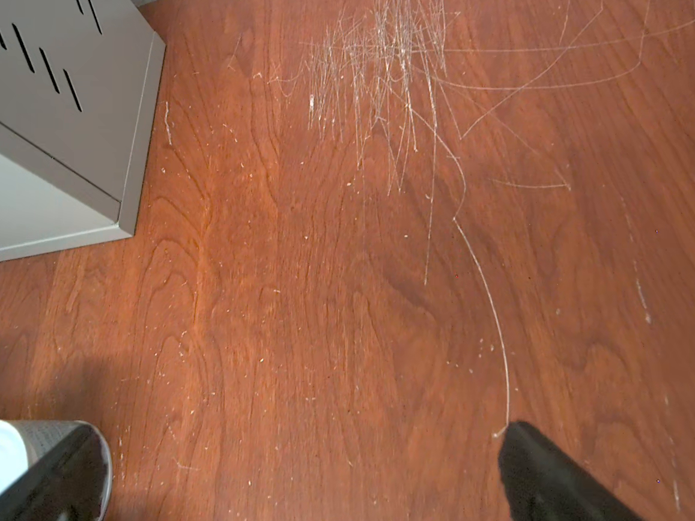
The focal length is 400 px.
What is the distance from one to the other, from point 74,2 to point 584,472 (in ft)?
1.279

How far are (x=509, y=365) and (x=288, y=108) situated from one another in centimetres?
23.6

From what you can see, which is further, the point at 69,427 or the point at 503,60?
the point at 503,60

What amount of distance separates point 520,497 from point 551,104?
0.247 metres

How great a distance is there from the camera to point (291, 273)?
27.9cm

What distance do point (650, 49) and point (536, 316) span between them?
182 millimetres

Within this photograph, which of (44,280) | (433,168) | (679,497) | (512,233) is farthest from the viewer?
(44,280)

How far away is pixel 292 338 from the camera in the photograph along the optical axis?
10.45 inches

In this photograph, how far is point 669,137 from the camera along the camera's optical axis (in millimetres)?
253

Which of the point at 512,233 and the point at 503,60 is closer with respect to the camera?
the point at 512,233

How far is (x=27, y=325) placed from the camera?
1.042ft

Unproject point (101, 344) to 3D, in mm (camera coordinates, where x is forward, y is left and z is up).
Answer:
(295, 187, -59)

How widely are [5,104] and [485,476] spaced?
1.082ft

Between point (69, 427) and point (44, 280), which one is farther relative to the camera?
point (44, 280)

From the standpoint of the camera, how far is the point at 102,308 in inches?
12.00

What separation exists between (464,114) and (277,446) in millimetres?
237

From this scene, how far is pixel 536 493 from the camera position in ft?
0.303

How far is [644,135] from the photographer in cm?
25.6

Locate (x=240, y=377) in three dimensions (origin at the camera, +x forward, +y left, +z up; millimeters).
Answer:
(264, 71, -70)

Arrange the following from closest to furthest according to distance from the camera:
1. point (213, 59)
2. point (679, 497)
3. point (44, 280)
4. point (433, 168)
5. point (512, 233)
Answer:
point (679, 497) < point (512, 233) < point (433, 168) < point (44, 280) < point (213, 59)

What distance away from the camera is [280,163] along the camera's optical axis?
0.309 meters

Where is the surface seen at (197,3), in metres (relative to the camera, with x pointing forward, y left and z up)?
(0.402, 0.164, 0.264)

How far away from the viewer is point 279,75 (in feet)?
1.115
